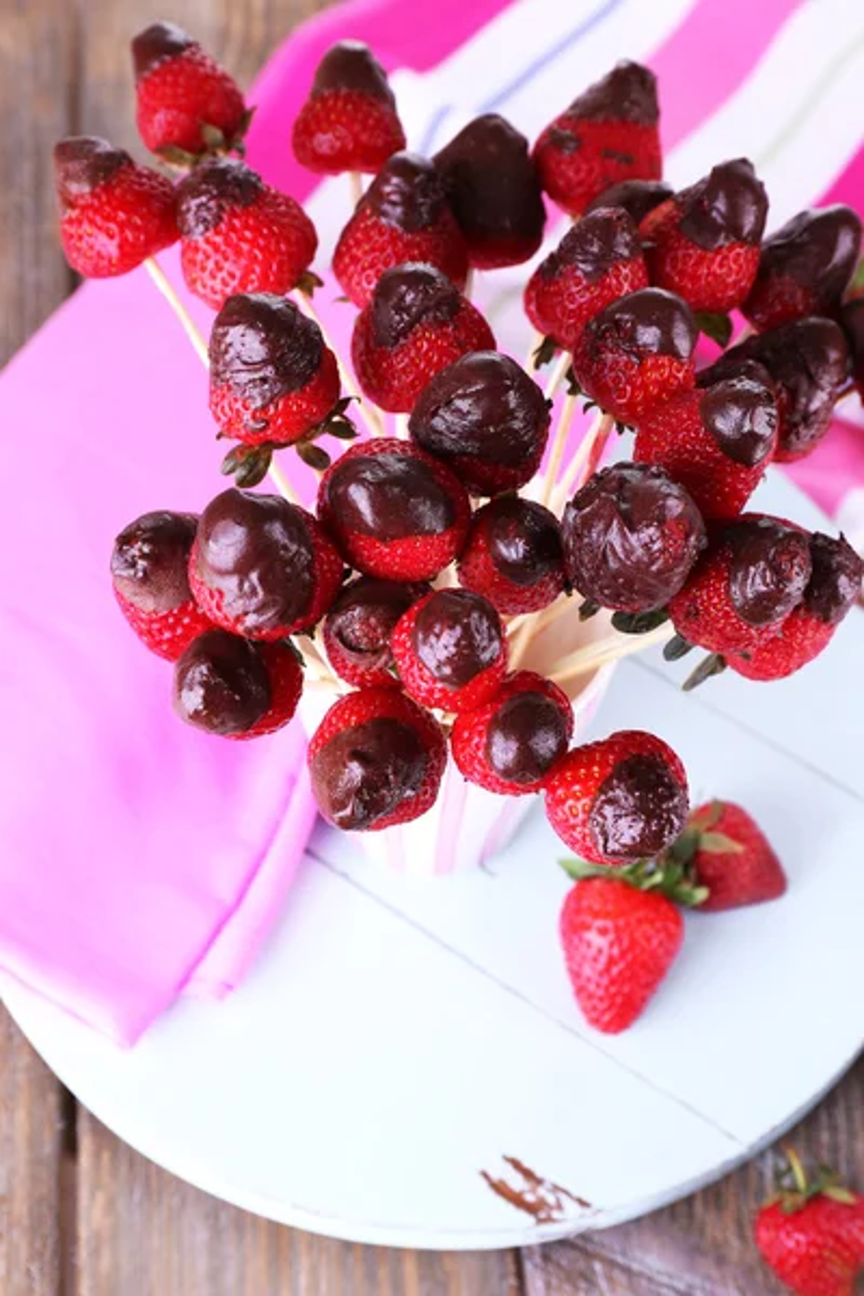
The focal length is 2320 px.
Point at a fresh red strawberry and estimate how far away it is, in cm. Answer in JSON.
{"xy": [601, 139], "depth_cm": 54.2}
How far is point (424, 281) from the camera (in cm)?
49.3
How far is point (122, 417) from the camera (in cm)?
66.5
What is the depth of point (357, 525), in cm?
47.1
